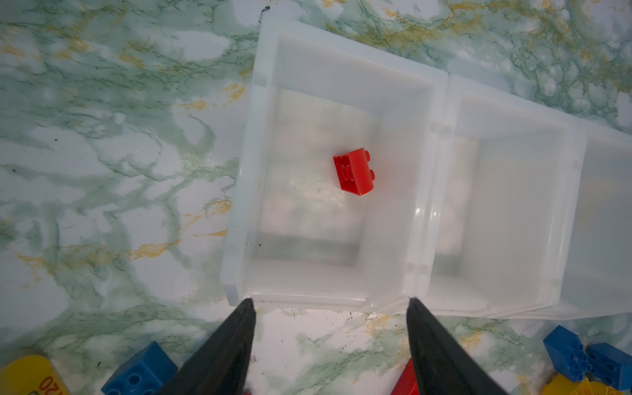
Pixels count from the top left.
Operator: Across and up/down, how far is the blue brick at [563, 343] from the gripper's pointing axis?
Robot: right by 29.1 cm / down by 20.2 cm
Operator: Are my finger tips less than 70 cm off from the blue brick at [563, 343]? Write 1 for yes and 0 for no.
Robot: 1
